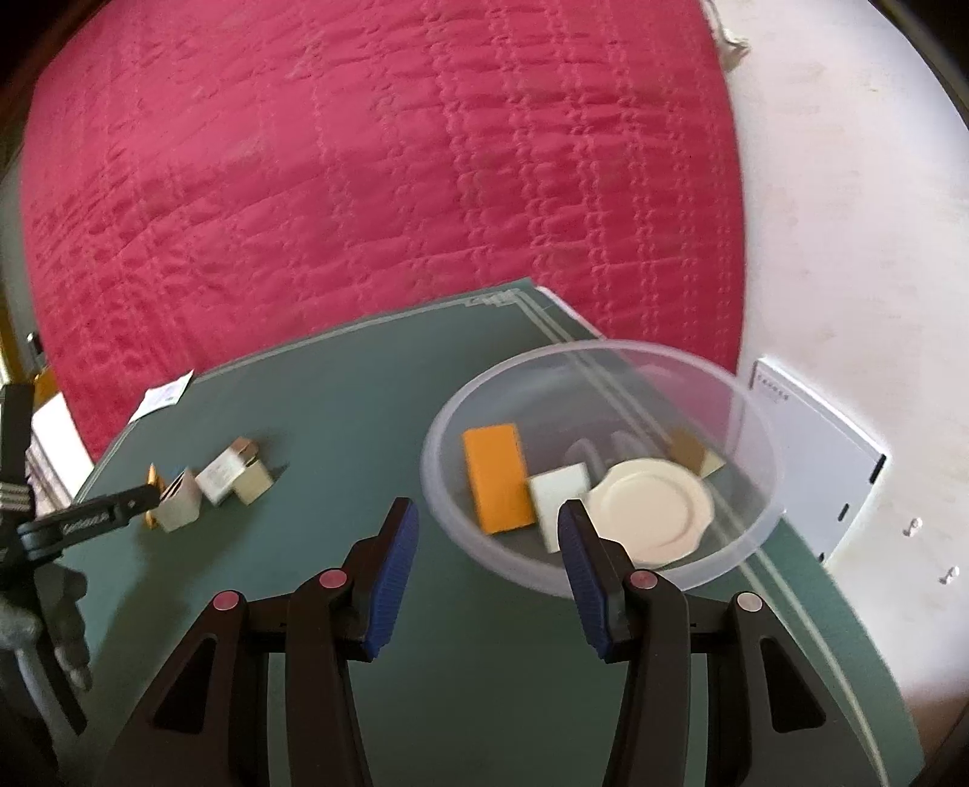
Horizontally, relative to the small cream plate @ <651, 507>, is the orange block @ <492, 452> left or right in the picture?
left
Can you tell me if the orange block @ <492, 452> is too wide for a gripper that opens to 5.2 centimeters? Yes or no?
no
